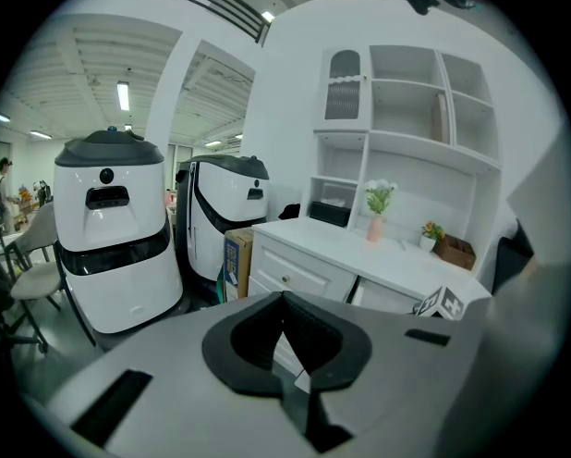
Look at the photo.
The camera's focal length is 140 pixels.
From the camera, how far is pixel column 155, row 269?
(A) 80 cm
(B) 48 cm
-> B
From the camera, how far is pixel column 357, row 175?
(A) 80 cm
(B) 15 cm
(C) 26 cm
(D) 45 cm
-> A
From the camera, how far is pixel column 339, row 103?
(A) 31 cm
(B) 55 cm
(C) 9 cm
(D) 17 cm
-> B
